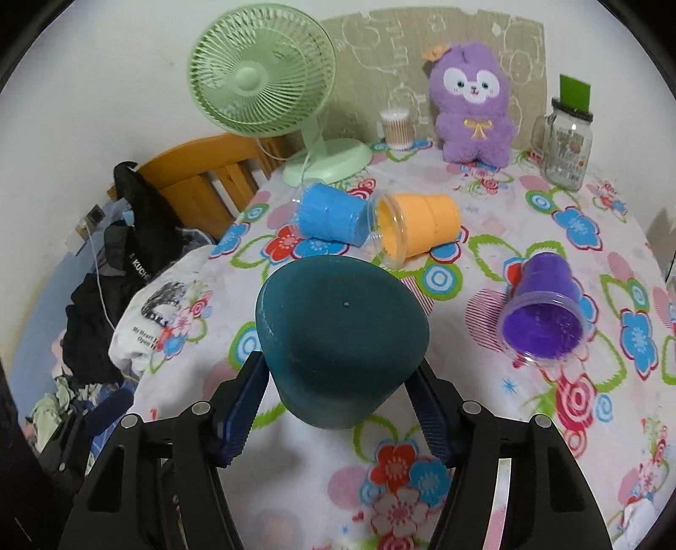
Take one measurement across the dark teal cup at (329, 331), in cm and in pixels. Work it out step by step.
Physical size: about 7.0 cm
Edges: (274, 273), (390, 394)
Size in pixels = sqrt((390 - 274)^2 + (394 - 273)^2) = 168 px
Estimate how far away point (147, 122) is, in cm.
51.1
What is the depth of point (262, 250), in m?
0.345
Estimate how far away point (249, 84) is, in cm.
24.0
